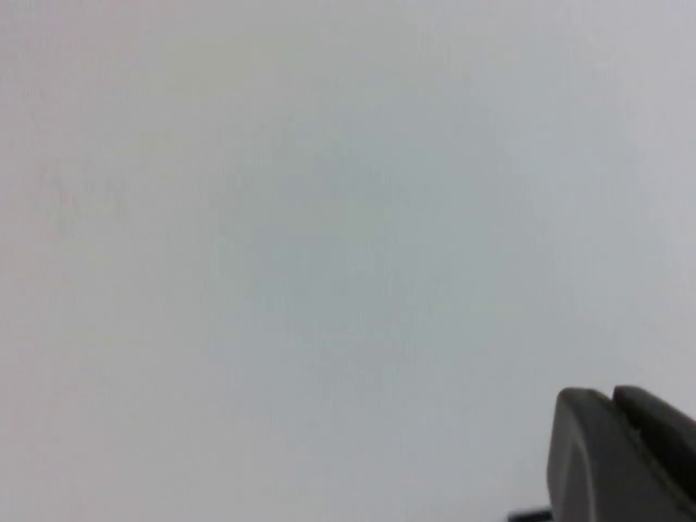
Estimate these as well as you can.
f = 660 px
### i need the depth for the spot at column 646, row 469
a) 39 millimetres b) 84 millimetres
b

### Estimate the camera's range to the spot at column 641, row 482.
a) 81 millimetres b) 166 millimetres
a

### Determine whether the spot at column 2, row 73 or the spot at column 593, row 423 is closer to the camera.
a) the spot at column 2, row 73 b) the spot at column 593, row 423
b

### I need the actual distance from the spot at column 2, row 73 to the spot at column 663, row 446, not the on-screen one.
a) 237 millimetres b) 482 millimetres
b

